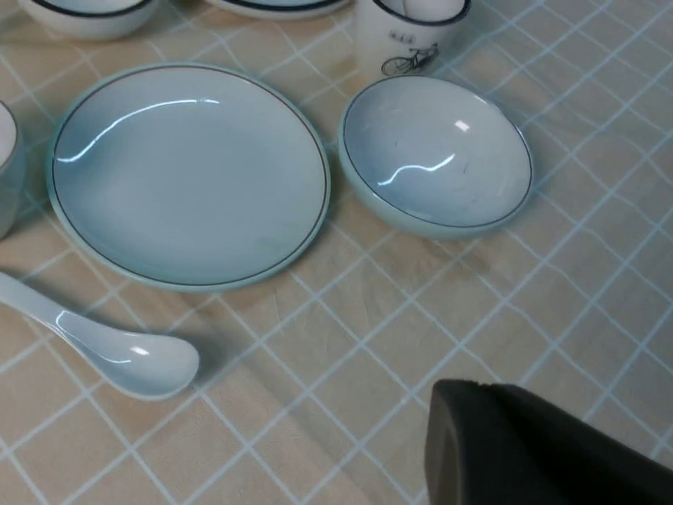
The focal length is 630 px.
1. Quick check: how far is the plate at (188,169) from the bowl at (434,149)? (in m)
They're about 0.183 m apart.
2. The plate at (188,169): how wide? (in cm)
My estimate is 17.8 cm.
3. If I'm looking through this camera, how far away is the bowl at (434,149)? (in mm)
Maybe 466 mm.
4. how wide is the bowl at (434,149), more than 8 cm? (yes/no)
Yes.
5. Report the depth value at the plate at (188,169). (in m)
It's roughly 0.421 m from the lens.
